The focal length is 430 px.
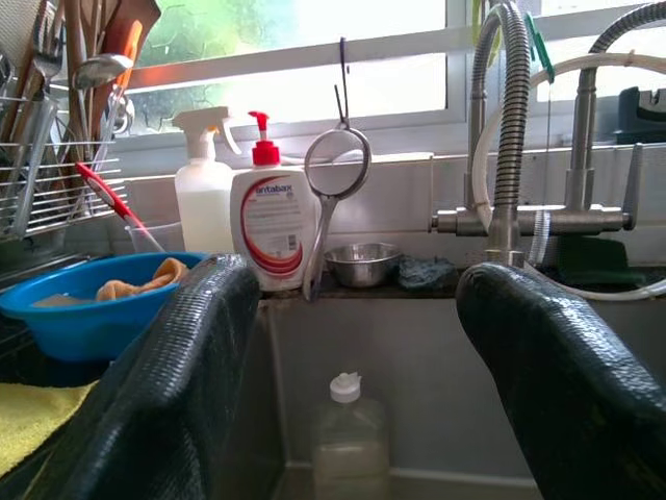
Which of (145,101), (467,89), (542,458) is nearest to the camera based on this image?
(542,458)

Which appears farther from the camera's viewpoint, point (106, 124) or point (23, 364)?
point (106, 124)

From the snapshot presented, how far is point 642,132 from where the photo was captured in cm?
44.1

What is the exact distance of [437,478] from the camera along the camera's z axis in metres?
0.47

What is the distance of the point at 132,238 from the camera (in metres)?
0.49

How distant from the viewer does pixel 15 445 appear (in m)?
0.22

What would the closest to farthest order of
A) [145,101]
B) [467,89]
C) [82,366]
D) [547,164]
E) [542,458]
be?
1. [542,458]
2. [82,366]
3. [547,164]
4. [467,89]
5. [145,101]

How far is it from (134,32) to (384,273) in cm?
39.0

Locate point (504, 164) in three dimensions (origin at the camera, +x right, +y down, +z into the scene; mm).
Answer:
(101, -50, 250)

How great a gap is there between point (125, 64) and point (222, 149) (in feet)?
0.47

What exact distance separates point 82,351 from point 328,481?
26.0cm

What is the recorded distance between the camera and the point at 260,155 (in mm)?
437

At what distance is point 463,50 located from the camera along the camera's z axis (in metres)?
0.43

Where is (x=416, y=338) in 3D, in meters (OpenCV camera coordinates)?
(0.085, 0.096, 0.438)

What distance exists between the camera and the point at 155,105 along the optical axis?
0.60 metres

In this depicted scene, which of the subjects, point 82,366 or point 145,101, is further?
point 145,101

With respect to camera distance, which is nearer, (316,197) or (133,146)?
(316,197)

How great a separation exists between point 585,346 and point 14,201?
45.8cm

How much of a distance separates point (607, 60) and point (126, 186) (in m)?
0.52

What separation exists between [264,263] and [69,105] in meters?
0.26

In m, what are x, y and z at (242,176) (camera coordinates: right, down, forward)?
(-0.097, -0.073, 0.431)

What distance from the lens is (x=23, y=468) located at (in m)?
0.21

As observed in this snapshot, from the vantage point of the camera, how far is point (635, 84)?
17.61 inches
